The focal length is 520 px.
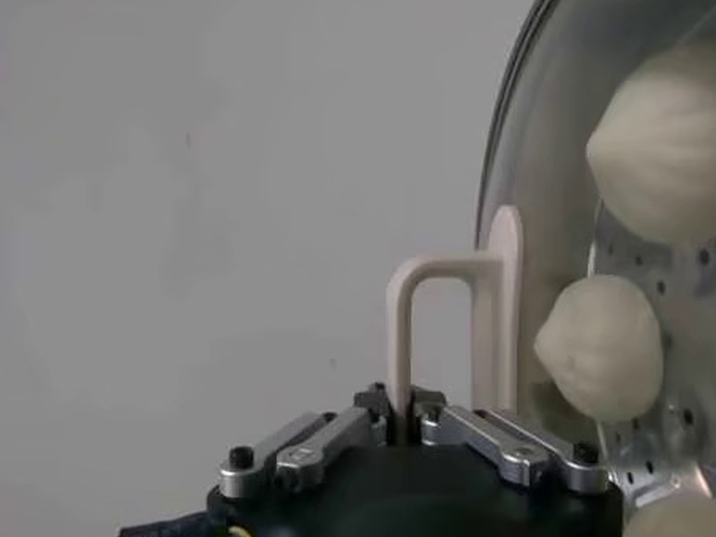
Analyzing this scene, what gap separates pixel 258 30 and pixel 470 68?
0.684ft

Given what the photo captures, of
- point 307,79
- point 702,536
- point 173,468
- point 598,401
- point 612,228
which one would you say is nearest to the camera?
point 702,536

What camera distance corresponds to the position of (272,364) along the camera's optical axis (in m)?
0.540

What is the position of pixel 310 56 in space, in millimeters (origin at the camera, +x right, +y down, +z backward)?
(-46, -205, -504)

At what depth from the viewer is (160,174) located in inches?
20.33

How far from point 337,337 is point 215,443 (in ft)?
0.566

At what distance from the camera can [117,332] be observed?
53.4cm

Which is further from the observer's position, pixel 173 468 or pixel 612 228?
pixel 173 468

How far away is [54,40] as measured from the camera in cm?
50.1

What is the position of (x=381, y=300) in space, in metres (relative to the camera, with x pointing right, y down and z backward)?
(0.025, 0.033, -0.535)

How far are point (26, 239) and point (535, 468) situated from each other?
0.542 metres

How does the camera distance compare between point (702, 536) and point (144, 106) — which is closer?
point (702, 536)

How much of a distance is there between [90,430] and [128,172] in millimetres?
271

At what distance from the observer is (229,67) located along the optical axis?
505 mm

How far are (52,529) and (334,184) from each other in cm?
47.9

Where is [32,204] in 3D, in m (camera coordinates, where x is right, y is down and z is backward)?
(-0.323, -0.063, -0.519)

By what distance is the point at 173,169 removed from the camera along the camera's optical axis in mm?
516

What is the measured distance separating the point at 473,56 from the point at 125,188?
0.367 m

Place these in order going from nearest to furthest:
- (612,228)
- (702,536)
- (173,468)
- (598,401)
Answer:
(702,536) < (598,401) < (612,228) < (173,468)

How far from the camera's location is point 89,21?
1.637 ft

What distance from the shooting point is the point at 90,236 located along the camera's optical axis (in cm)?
52.2

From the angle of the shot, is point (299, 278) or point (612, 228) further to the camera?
point (299, 278)

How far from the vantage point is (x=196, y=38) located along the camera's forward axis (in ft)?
1.645
